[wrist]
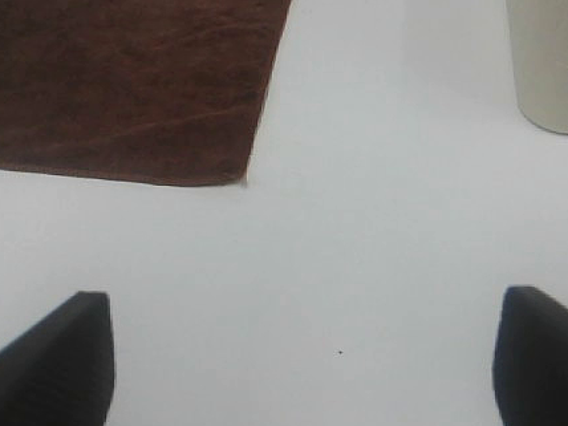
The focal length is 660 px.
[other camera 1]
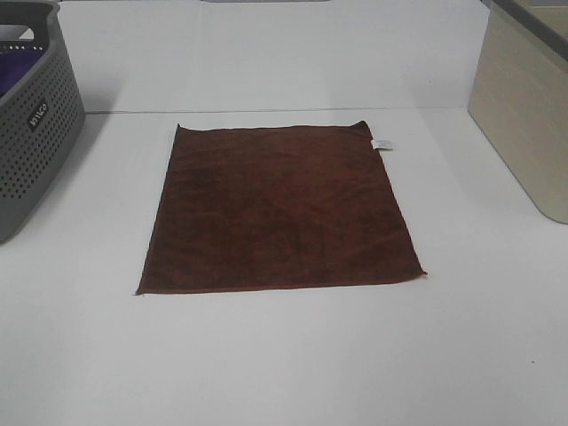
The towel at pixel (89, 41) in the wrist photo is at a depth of 54.3 cm.
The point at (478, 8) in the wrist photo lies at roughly 55.3 cm from the camera.
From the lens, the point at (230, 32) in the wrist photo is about 54.4 cm away.
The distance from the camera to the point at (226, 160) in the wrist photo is 46.1 cm.
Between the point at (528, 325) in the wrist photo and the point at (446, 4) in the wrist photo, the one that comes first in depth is the point at (528, 325) in the wrist photo.
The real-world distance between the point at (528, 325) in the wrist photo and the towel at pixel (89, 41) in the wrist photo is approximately 50.5 cm.
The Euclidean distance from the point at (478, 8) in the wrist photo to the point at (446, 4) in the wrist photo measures 2.7 cm.
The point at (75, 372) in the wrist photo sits 10.3 cm from the camera.
